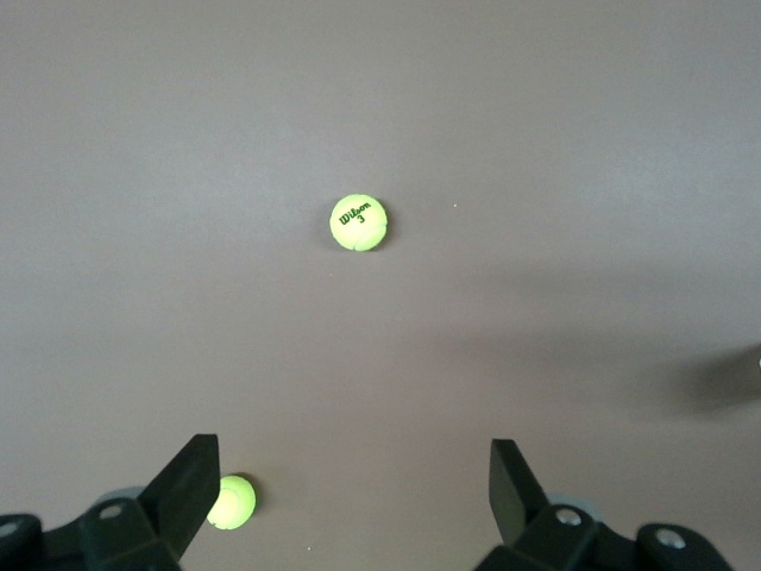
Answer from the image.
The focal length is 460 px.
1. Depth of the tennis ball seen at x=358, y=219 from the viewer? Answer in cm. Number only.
53.5
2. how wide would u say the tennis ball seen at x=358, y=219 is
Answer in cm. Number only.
6.8
